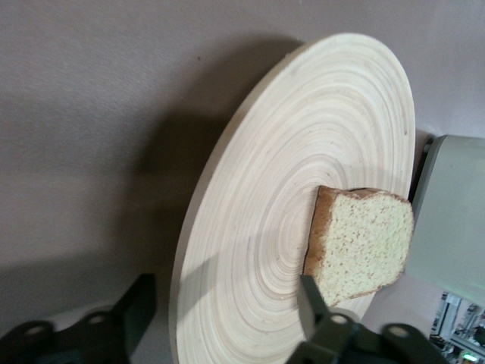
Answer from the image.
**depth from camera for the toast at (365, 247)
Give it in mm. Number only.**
282

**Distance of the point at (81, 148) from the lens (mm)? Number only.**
132

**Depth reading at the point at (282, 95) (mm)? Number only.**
159

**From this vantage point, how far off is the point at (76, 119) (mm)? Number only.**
128

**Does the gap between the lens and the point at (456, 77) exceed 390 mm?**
Yep.

